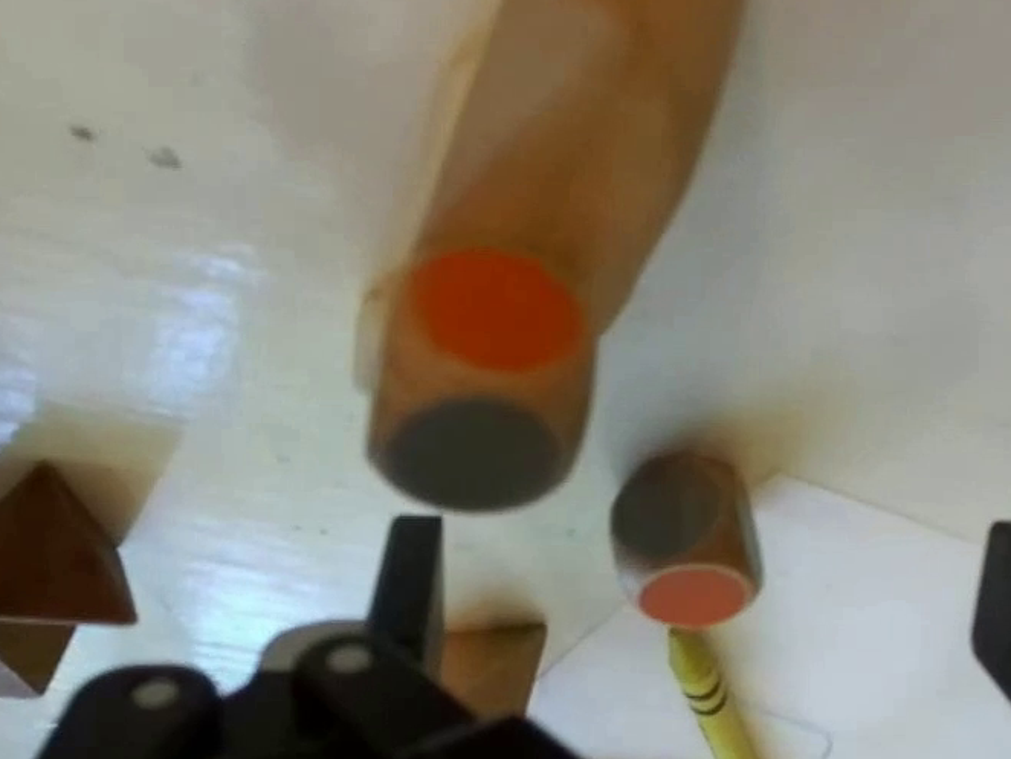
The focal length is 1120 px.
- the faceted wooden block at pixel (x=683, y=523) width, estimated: 2.1 cm
